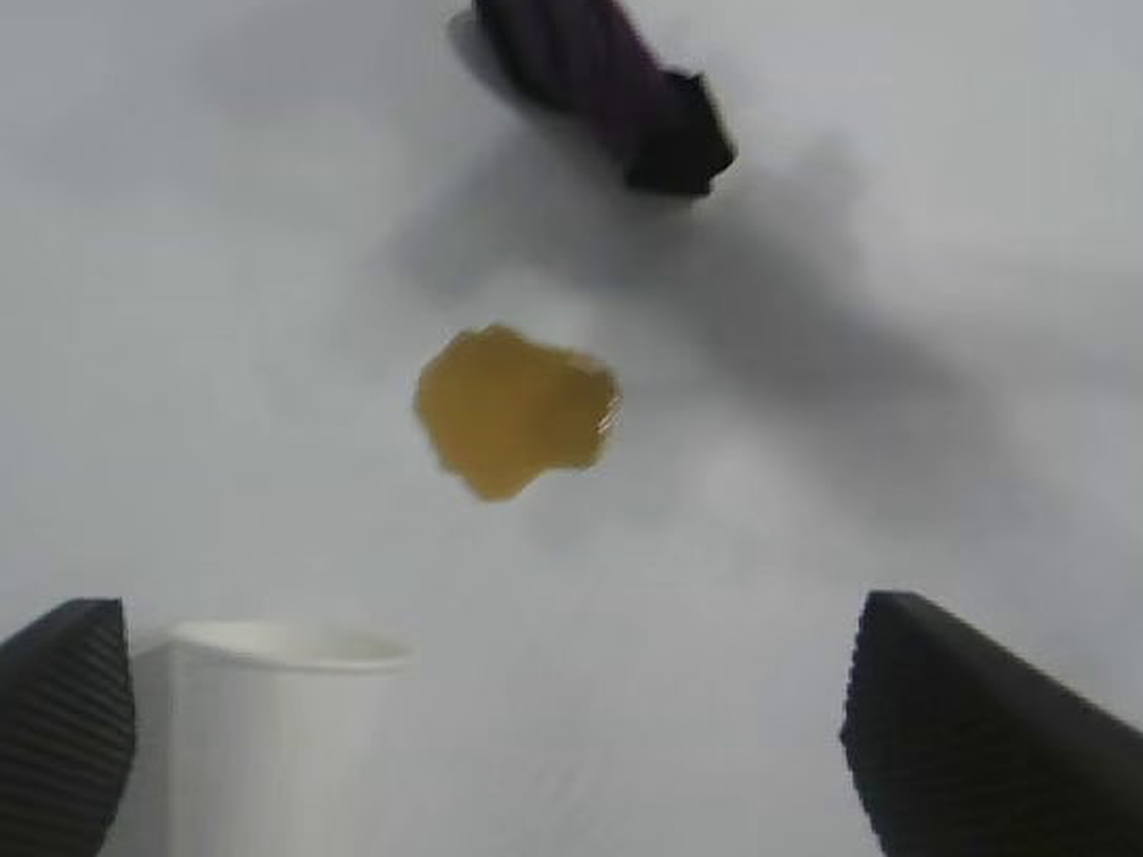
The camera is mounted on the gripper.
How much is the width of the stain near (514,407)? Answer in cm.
7.4 cm
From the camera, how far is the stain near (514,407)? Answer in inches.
16.2 in
